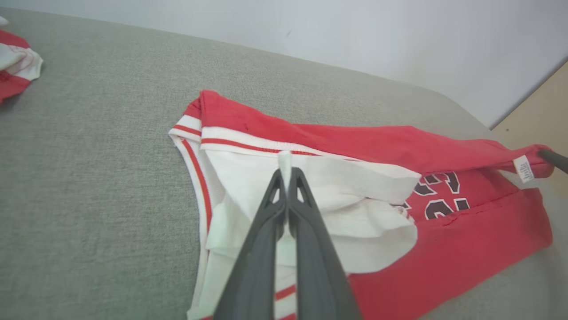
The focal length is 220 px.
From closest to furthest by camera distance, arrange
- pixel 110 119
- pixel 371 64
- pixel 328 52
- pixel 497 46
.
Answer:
pixel 110 119
pixel 328 52
pixel 371 64
pixel 497 46

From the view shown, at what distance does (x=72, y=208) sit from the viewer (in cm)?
11.6

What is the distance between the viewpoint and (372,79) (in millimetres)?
438

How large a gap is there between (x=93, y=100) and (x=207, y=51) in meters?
0.167

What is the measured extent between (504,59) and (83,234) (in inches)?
49.01

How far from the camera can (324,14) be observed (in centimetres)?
49.7

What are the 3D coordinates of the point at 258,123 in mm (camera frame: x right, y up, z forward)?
(-21, 38, 176)

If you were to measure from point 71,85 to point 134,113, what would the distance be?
6.1 cm

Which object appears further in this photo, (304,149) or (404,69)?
(404,69)

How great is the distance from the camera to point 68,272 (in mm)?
101

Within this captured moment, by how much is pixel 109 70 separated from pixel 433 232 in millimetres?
334

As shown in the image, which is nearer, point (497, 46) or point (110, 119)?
point (110, 119)

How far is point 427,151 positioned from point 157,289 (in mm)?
272

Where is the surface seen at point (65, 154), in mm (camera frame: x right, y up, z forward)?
(-142, 9, 131)

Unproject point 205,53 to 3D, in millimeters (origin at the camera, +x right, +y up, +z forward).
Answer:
(-106, 155, 280)

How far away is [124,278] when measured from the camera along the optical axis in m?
0.108

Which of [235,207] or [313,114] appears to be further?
[313,114]

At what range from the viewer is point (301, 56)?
55.4cm

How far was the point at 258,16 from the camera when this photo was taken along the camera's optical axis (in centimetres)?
46.2

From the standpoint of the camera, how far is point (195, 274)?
0.119 m

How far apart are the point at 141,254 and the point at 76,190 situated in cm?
5.7

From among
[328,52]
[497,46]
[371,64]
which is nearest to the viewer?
[328,52]

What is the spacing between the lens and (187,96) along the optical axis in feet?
0.661
